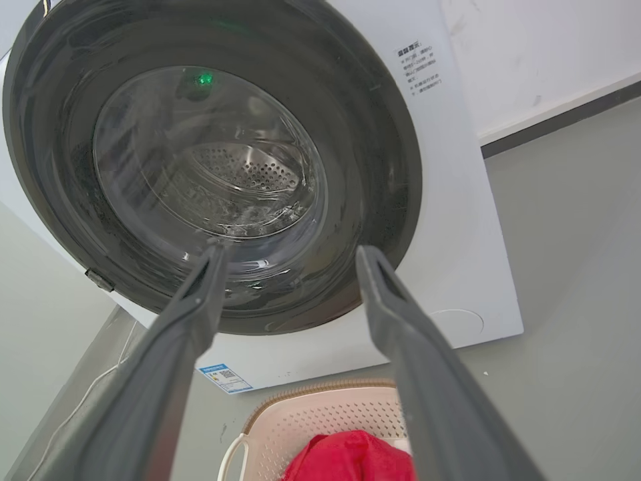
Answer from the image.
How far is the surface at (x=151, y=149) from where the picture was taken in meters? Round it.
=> 0.42
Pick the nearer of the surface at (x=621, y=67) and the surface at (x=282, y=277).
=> surface at (x=282, y=277)
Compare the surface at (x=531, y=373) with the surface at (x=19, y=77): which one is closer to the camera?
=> surface at (x=19, y=77)
